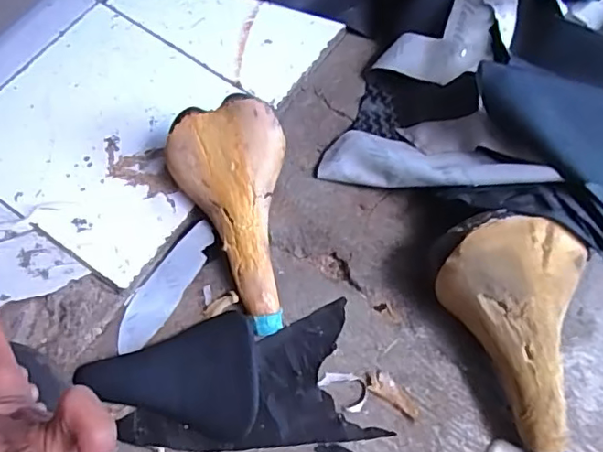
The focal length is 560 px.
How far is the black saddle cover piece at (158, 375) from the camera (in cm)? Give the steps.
Edge pixels: (72, 378), (258, 378)
Real size ≈ 18.2 cm
Apparent size = 258 - 72 = 186 px
Depth = focal length · real size / apparent size = 560 · 18.2 / 186 = 54.8 cm
